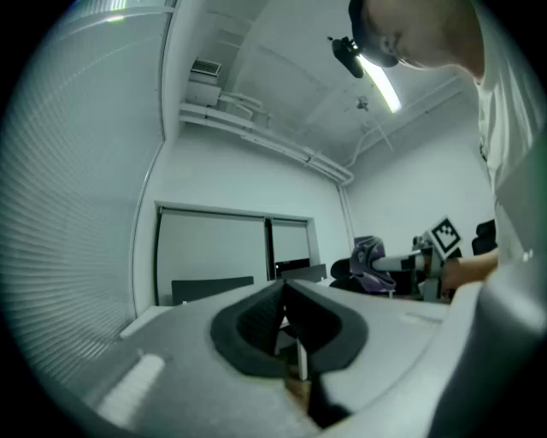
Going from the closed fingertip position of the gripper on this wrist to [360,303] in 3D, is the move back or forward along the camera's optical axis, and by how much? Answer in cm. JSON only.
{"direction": "back", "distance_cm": 4.8}

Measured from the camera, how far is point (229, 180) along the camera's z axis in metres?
1.59

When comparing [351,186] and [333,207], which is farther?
[351,186]

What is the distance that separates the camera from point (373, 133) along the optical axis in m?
2.22

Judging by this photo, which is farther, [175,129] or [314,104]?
[314,104]

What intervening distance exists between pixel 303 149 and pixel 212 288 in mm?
2255

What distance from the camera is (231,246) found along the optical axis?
1.50 metres

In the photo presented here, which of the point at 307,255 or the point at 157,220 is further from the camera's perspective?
the point at 307,255

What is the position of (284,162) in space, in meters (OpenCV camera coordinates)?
(0.109, -1.008, 2.247)

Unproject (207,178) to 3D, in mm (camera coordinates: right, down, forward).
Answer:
(-876, -481, 1441)

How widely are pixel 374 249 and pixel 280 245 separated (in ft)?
5.72

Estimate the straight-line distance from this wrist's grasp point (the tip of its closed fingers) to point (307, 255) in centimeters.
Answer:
216.0

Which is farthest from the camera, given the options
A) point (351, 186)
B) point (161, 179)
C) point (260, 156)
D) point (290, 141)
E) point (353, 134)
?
point (351, 186)

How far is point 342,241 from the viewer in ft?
7.98

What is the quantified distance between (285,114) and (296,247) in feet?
7.80

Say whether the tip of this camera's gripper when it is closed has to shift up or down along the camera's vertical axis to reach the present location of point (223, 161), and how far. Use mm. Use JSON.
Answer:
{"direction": "up", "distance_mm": 828}

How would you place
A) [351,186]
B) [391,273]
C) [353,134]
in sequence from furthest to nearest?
[351,186], [353,134], [391,273]

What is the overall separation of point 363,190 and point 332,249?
1617 mm

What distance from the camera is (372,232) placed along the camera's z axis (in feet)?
7.88

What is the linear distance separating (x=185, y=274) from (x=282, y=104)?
286.4cm

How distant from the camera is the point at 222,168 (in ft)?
5.20

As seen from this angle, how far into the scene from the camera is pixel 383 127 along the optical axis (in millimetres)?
1998

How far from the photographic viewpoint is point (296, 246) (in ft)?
6.76

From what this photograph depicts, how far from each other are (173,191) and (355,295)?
168.6 cm

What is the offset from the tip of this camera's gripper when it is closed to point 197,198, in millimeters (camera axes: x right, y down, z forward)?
(-920, -271, 1208)

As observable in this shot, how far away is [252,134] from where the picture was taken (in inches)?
63.85

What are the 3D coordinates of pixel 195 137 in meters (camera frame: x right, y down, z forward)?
(-1.192, -1.151, 1.492)
